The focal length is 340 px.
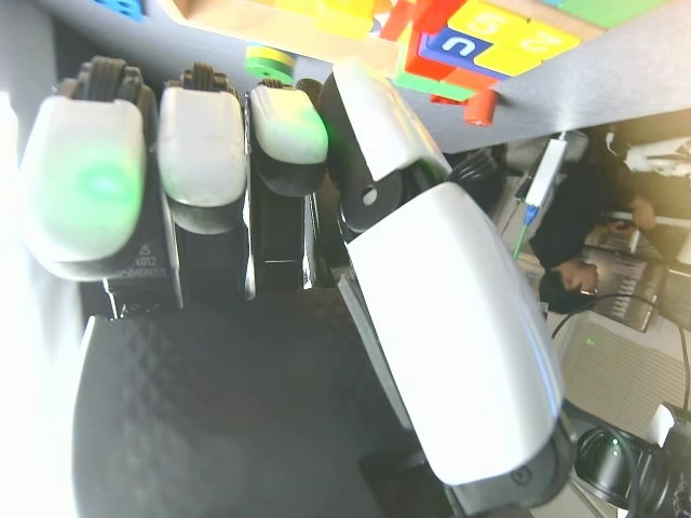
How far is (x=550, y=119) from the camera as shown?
1.273ft

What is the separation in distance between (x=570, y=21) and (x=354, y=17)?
4.03 inches

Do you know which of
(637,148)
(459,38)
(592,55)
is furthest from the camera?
(637,148)

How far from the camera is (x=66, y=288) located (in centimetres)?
39.9

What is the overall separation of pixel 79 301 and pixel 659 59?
61.8cm

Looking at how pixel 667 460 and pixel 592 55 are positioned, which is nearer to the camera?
pixel 592 55

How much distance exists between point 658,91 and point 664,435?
40.7 centimetres

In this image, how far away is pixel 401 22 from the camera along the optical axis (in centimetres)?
23.5

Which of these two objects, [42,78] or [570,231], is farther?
[570,231]

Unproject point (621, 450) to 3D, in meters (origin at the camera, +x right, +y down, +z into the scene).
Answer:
(0.341, 0.227, 0.409)

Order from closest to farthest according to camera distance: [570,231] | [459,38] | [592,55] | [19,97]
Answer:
[459,38] < [592,55] < [19,97] < [570,231]

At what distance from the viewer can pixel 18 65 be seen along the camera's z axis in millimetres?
320

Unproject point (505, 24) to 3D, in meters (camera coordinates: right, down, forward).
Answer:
(0.076, -0.120, 0.160)

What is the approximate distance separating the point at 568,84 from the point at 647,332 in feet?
6.107

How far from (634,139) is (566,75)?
0.765 meters

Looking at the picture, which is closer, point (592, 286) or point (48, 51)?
point (48, 51)

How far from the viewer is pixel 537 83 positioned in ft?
1.003

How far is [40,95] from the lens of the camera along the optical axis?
35.0cm

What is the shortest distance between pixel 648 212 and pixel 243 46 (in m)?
1.500

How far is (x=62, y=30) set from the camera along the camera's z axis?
0.367m

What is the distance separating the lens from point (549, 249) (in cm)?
145.9

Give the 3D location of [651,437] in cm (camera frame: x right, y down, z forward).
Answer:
(39.4, 21.9, 42.3)

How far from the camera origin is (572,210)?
4.480 ft
